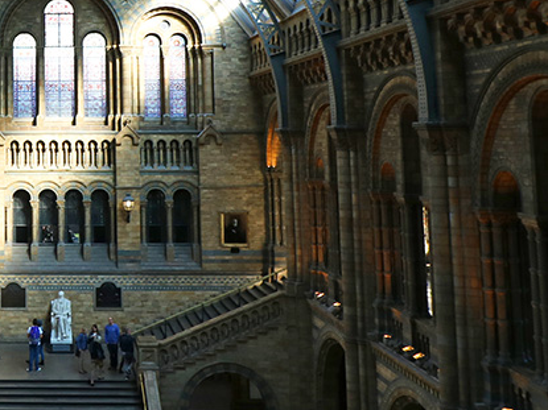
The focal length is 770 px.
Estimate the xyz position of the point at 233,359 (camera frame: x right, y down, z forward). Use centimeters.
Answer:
(-147, 507, 2635)

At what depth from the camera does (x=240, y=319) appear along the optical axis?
2649cm

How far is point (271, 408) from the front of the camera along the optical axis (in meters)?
26.4

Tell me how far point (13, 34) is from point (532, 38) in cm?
2082

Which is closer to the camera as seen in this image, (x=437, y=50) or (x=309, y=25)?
(x=437, y=50)

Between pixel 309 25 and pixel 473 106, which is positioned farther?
pixel 309 25

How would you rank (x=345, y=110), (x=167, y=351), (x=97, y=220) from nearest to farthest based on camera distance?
(x=345, y=110) → (x=167, y=351) → (x=97, y=220)

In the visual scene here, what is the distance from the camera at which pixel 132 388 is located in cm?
2446

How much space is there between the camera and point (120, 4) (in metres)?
29.5

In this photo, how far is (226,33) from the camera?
30.9m

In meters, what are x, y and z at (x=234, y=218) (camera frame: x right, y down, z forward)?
(-1.65, 0.50, 30.91)

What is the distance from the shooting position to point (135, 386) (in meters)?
24.5

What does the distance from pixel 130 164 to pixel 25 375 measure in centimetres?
951

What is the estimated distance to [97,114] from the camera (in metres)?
30.1

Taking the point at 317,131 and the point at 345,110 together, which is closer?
the point at 345,110

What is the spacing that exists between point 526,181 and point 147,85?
18.9 m

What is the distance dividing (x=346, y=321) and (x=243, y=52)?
13171 mm

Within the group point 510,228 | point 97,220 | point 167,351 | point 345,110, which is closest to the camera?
point 510,228

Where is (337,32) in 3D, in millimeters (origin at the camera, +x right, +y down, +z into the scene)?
(1587, -4666, 21548)

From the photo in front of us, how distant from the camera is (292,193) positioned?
90.2ft

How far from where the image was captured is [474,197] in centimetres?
1610

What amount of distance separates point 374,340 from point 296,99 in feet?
30.1

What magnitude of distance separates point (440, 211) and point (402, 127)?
12.5 ft
